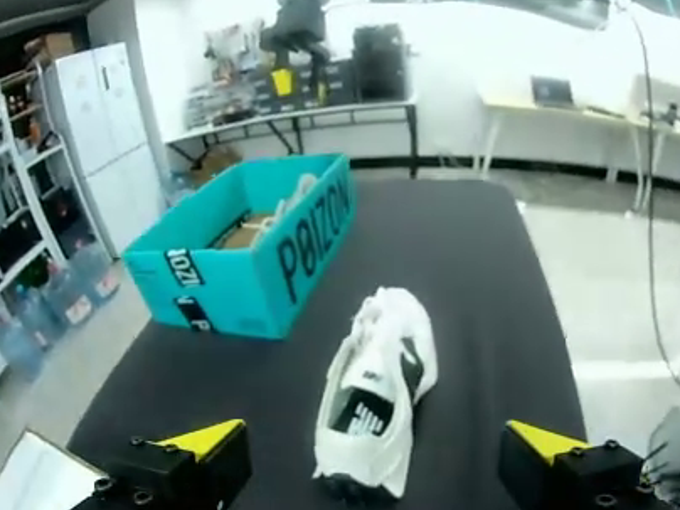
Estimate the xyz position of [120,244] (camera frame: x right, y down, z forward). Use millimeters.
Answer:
(-1964, -142, 2742)

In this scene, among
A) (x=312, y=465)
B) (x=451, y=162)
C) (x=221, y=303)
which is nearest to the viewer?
(x=312, y=465)

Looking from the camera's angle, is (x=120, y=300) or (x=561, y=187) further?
(x=561, y=187)

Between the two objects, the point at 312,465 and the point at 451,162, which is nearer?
the point at 312,465

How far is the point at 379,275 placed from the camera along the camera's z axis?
1.996ft

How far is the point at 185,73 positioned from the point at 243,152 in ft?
3.779

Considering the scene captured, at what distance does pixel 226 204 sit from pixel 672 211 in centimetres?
345.8

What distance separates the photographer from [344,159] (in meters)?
0.718

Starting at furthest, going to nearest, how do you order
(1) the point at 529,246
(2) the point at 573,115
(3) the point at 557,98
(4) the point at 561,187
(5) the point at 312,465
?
(4) the point at 561,187 > (3) the point at 557,98 > (2) the point at 573,115 > (1) the point at 529,246 > (5) the point at 312,465

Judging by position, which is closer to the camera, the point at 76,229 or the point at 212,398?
the point at 212,398

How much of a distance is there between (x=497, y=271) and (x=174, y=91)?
3662 mm

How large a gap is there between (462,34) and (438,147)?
1.068 m

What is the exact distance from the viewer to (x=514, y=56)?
2.373 metres

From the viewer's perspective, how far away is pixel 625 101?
7.220 feet

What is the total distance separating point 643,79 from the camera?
2.013 metres

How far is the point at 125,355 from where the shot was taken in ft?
1.747

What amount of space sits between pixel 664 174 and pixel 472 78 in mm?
2267

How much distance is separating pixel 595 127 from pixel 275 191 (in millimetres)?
3118

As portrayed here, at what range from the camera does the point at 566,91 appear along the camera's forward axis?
7.238ft

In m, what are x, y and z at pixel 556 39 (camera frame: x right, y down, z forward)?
(1.708, -1.886, 2.164)

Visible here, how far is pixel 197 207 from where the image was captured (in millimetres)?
707

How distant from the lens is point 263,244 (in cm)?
45.2

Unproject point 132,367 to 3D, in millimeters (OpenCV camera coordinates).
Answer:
(-357, 177, 505)
